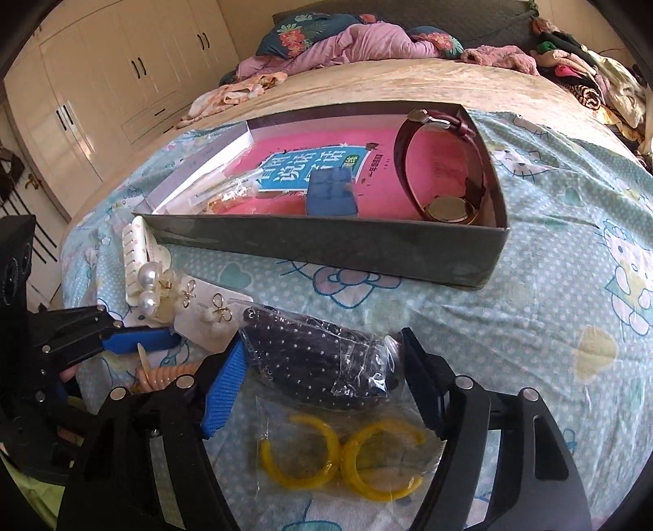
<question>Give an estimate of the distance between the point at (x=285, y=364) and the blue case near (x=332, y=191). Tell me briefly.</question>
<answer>Approximately 10.1 centimeters.</answer>
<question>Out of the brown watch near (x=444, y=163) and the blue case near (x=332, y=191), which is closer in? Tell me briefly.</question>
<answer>The blue case is nearer.</answer>
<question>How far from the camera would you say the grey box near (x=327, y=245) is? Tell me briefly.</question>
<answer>Roughly 12.9 centimeters from the viewpoint.</answer>
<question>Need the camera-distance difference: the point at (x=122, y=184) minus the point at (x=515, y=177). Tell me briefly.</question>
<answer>Just about 30.9 centimeters.</answer>
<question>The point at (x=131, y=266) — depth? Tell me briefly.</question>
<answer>Somewhere near 16.4 centimeters.</answer>
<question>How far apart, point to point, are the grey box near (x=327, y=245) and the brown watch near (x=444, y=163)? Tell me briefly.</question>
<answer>About 14.5 centimeters.</answer>
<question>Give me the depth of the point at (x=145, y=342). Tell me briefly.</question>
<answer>Looks like 13.2 centimeters.</answer>
